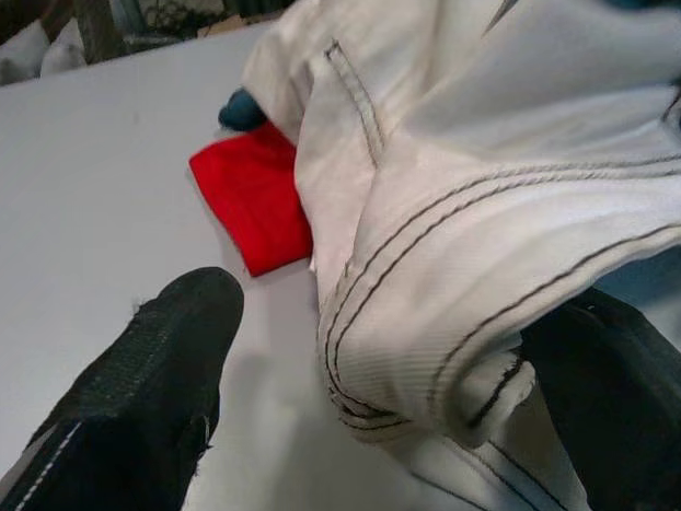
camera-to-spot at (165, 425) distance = 0.063 meters
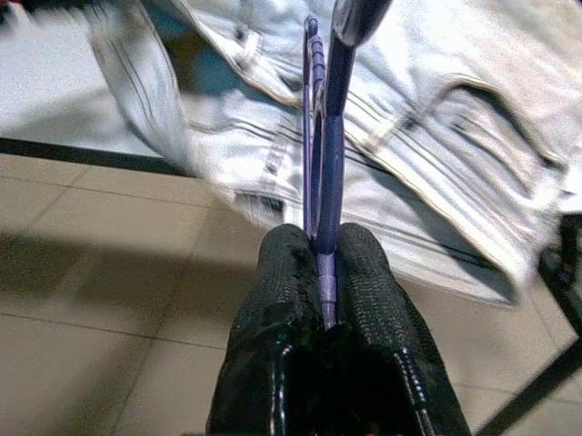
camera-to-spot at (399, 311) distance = 0.062 meters
